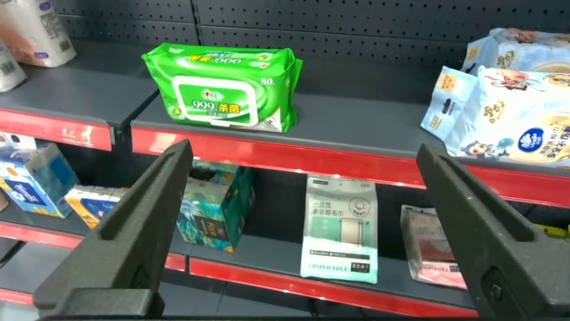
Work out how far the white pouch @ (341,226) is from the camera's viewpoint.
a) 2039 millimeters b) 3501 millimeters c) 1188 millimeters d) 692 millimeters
d) 692 millimeters

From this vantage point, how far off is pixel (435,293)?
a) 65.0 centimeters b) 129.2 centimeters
a) 65.0 centimeters

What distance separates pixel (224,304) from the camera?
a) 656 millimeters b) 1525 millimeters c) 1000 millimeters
c) 1000 millimeters

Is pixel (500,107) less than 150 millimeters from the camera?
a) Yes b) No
b) No

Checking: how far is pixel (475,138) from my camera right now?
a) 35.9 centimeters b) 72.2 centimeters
a) 35.9 centimeters

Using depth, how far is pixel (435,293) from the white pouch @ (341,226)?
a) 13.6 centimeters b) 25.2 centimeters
b) 25.2 centimeters

